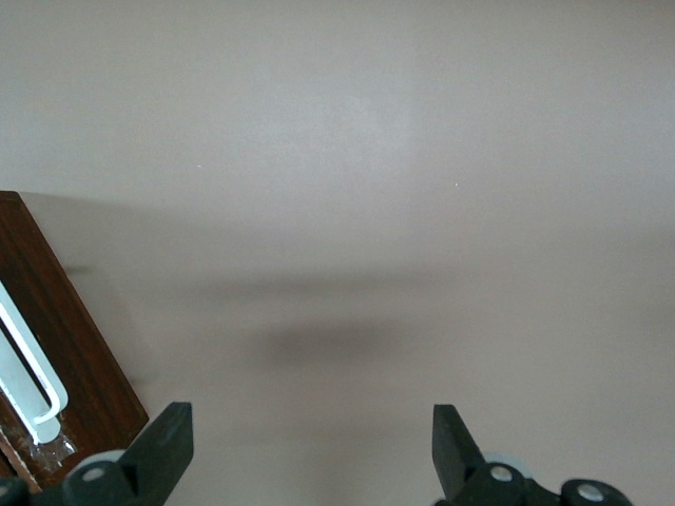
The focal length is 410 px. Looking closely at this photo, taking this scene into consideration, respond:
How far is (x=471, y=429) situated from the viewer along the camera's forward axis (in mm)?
610

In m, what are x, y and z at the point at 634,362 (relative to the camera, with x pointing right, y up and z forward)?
(0.433, -0.152, 0.599)

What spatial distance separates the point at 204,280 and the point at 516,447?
524mm

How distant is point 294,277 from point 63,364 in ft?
0.95

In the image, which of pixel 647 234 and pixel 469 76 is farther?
pixel 647 234

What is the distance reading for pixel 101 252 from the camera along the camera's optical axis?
21.20 inches

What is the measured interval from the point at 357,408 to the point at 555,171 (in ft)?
1.40

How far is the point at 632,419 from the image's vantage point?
0.62m

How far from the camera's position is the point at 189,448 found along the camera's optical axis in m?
0.14

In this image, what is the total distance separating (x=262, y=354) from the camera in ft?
1.88

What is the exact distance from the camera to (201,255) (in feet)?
1.78

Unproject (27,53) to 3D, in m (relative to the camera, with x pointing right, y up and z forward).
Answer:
(-0.375, 0.247, 0.491)

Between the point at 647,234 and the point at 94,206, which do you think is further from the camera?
the point at 647,234

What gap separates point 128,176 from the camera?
521 mm

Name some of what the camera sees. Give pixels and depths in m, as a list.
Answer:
- white bar handle [26,373]: 0.401 m

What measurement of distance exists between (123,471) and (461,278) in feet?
1.67

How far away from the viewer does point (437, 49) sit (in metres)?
0.50

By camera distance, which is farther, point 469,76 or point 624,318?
point 624,318
